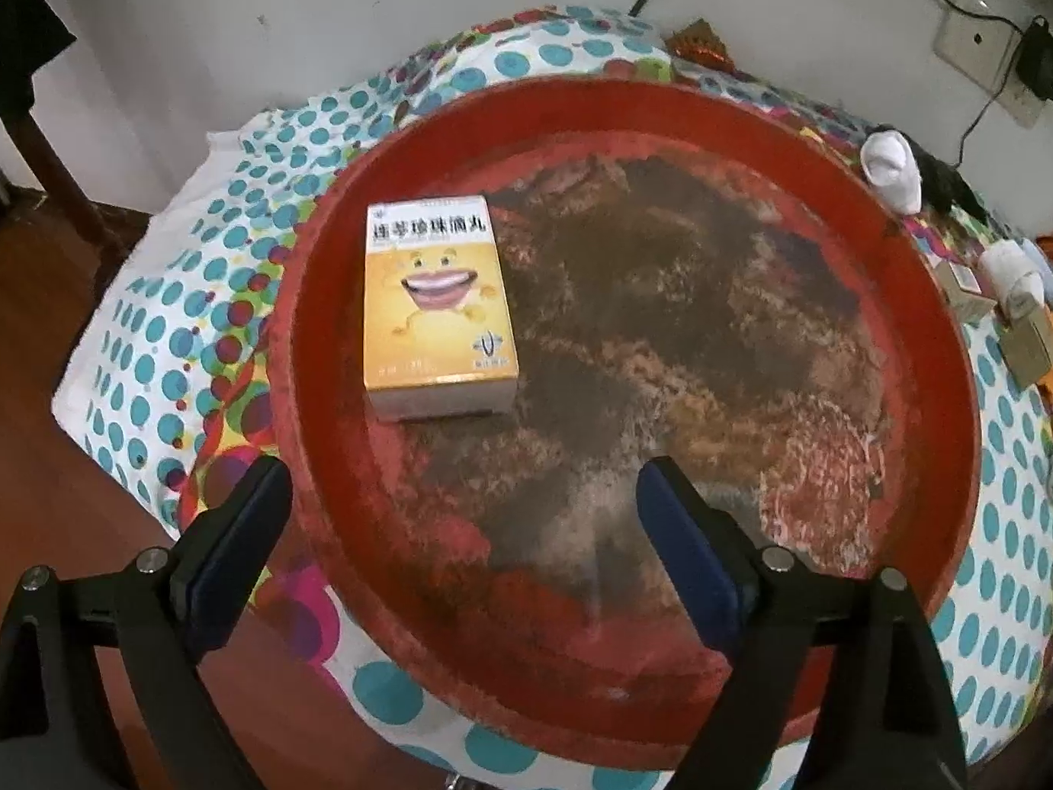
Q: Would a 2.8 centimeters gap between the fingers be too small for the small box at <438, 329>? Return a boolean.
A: true
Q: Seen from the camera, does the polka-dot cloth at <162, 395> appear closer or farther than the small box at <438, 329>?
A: farther
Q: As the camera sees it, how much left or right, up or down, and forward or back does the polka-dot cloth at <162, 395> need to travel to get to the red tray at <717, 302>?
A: right by 36 centimeters; up by 6 centimeters; back by 12 centimeters
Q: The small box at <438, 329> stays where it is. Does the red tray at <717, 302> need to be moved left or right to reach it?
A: left
